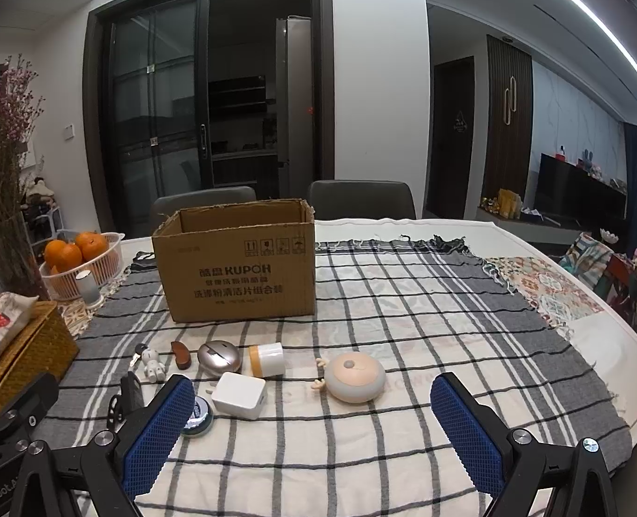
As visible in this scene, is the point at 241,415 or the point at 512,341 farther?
the point at 512,341

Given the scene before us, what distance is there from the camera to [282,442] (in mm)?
244

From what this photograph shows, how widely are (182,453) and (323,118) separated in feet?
5.32

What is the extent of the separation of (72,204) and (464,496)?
7.470 ft

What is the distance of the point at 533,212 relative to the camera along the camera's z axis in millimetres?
2404

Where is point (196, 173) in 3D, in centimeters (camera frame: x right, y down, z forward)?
(-74.8, -54.9, 162.7)

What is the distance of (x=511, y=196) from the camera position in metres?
2.29

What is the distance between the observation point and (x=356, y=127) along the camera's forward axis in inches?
60.33

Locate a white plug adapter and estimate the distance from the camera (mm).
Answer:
[240, 395], 273 mm

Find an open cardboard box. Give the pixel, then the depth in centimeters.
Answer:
(240, 265), 38.5 centimeters

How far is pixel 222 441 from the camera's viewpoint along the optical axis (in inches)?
9.38

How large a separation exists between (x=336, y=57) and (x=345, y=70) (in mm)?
96

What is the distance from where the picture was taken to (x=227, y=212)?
19.46 inches

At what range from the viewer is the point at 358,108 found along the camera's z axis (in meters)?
1.48

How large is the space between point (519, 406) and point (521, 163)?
317.0 cm

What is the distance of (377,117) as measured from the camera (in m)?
1.52

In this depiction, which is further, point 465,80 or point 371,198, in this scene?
point 465,80

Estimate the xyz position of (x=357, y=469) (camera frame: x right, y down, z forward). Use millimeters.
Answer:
(38, 196, 214)
